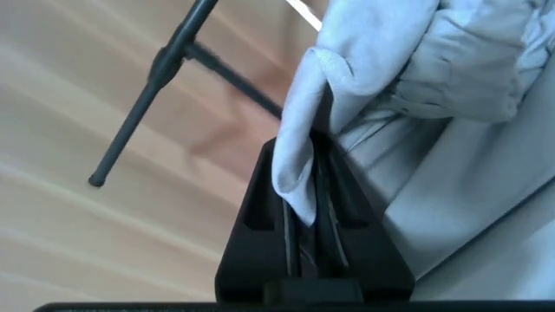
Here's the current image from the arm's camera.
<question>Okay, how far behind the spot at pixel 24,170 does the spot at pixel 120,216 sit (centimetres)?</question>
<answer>11.0</answer>
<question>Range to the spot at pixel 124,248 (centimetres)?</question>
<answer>84.7</answer>
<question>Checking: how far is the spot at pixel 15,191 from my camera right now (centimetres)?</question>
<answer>69.8</answer>
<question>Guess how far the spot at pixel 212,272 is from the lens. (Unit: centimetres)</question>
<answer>96.4</answer>
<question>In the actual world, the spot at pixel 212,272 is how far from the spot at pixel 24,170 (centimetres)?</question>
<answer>60.3</answer>
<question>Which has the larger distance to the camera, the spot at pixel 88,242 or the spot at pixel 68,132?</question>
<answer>spot at pixel 88,242</answer>
